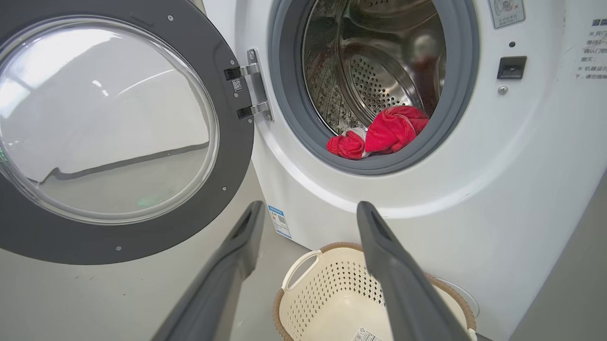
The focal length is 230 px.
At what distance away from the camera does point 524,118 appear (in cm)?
23.1

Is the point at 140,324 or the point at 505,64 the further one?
the point at 140,324

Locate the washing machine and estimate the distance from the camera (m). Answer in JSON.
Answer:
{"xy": [521, 165], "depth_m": 0.242}

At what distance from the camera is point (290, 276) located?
43.2cm

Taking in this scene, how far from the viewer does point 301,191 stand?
534mm

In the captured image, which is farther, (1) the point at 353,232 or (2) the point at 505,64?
(1) the point at 353,232

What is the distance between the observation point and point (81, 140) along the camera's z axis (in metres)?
0.330

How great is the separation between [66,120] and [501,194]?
1.888ft

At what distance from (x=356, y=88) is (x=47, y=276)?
1.163m

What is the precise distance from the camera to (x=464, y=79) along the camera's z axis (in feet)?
0.822

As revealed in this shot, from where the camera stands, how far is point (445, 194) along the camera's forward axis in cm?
32.9

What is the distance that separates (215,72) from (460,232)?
0.474 metres

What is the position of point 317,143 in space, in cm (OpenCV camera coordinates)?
(3.0, -8.9, 45.8)

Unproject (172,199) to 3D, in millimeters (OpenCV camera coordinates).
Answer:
(-242, 22, 433)

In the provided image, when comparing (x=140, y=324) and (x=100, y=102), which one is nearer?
(x=100, y=102)

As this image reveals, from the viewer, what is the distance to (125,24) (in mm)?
319

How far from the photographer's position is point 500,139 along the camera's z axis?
0.256m

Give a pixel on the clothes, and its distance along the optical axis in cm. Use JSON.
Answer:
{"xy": [393, 130], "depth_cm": 40.3}

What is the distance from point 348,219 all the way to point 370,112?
41.0 centimetres
